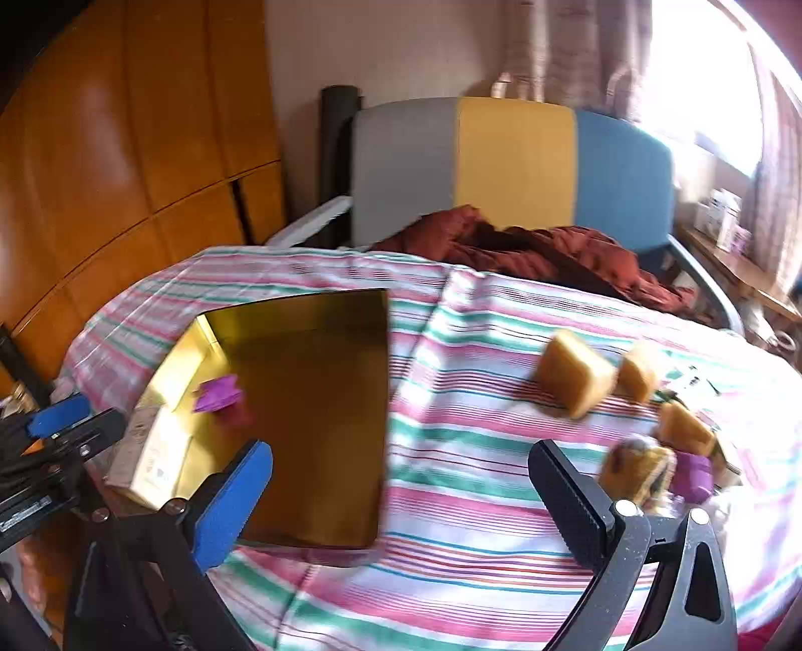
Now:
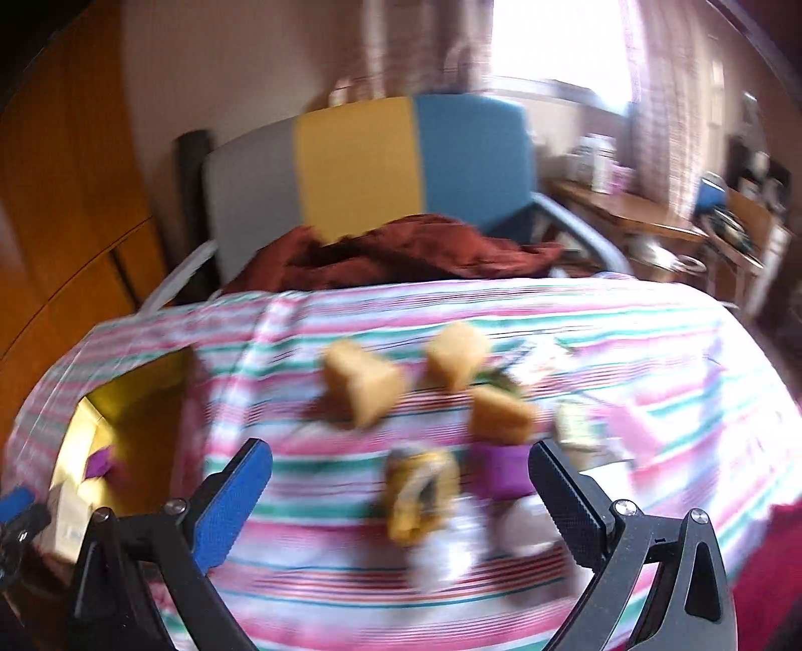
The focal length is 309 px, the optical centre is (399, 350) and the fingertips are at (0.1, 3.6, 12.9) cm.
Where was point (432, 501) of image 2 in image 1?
[656, 492]
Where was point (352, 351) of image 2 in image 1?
[577, 343]
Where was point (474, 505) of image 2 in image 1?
[674, 501]
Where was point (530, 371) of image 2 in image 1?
[691, 401]
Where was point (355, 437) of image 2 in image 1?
[570, 426]
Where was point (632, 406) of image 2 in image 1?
[753, 451]
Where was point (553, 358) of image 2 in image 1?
[704, 395]
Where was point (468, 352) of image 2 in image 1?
[656, 371]
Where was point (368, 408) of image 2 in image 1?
[588, 400]
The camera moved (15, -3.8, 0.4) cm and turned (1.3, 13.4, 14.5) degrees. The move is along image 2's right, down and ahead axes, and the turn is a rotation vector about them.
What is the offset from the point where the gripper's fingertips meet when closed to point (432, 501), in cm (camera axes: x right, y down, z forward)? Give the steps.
Same point in image 1: (656, 492)
Lens distortion: too large to triangulate
Depth ≈ 18.5 cm
Right of the camera ≈ 2.2 cm
Down from the camera ≈ 9.9 cm
From the fingertips = (right, down, depth) − fingertips = (2.2, 9.9, 18.5) − (0.1, 3.6, 12.9) = (2.1, 6.3, 5.6) cm
Would closing now pinch that exact spot? no
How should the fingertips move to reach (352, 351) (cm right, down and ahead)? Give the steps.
Same point in image 1: (577, 343)
Lens distortion: too large to triangulate
Depth ≈ 29.9 cm
Right of the camera = (x − centre x) × depth ÷ focal length = (352 − 399) × 29.9 ÷ 309 = -4.5 cm
Down from the camera = (y − centre y) × depth ÷ focal length = (351 − 350) × 29.9 ÷ 309 = 0.1 cm
From the fingertips = (right, down, depth) − fingertips = (-4.5, 0.1, 29.9) − (0.1, 3.6, 12.9) = (-4.6, -3.5, 17.0) cm
Would closing now pinch that exact spot? no
